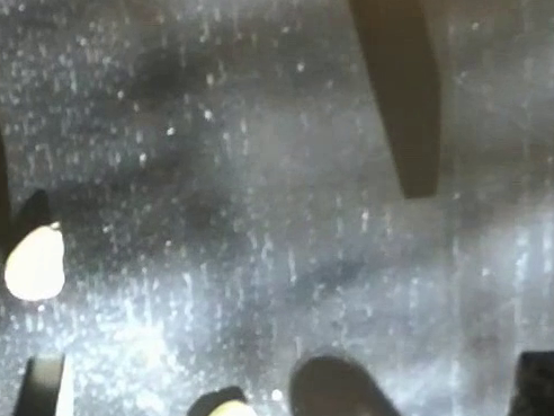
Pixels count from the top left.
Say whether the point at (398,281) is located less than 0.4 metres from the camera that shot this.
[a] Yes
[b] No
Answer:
[a] Yes
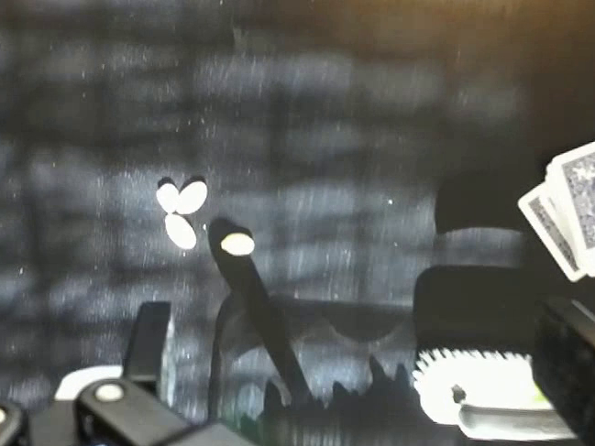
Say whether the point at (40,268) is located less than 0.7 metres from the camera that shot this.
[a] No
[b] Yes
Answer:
[b] Yes
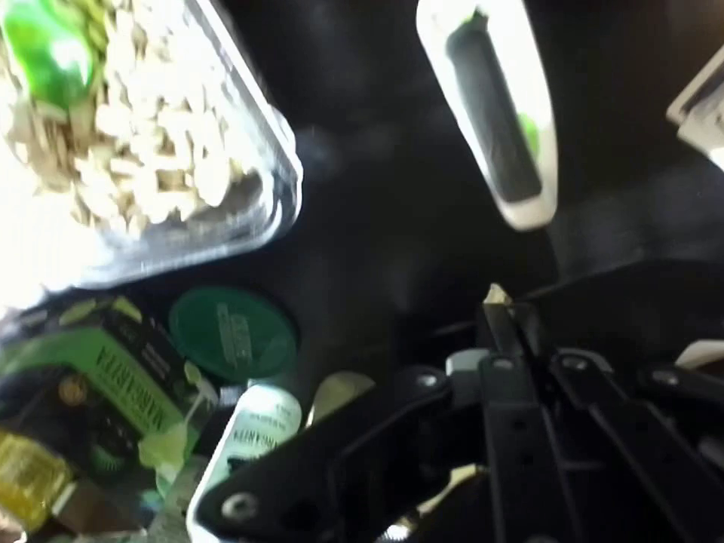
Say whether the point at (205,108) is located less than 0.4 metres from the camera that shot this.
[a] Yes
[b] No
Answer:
[a] Yes
